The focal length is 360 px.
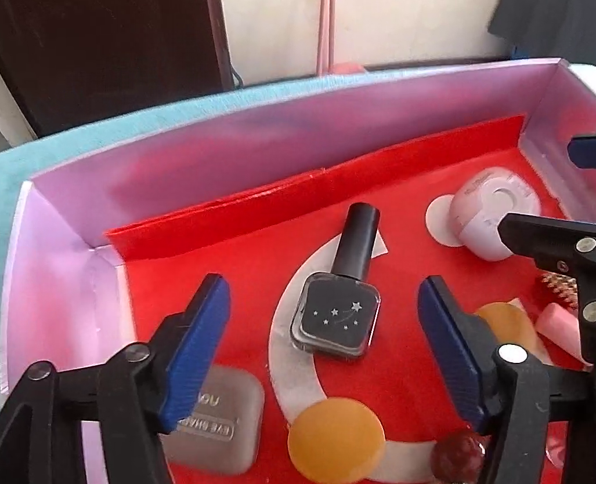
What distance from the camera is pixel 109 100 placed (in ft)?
2.929

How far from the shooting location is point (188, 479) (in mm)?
130

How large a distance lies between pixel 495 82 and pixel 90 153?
20.7cm

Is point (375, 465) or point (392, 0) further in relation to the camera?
point (392, 0)

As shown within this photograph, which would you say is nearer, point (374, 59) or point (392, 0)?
point (392, 0)

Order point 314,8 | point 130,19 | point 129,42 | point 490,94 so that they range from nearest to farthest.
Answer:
point 490,94, point 130,19, point 129,42, point 314,8

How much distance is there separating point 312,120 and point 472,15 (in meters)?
1.410

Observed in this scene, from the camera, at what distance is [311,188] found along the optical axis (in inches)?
6.84

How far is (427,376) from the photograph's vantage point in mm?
149

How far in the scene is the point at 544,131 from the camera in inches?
7.74

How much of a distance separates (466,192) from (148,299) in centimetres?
17.0

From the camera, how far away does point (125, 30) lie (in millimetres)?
679

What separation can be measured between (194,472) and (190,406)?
0.084 meters

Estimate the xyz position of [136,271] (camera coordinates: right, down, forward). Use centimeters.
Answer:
(-8.5, 1.8, 17.5)

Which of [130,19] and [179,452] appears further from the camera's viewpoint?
[130,19]

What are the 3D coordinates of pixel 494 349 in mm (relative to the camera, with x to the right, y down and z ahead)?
(47, 28, 75)

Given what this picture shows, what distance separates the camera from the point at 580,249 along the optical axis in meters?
0.086

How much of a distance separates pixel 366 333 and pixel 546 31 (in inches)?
52.59

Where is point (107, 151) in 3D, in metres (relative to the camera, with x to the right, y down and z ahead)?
(-0.081, -0.035, 0.132)

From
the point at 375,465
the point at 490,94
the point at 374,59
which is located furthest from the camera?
the point at 374,59

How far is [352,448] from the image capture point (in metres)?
0.123

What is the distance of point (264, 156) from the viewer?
6.27 inches

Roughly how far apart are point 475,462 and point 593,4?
124.6cm
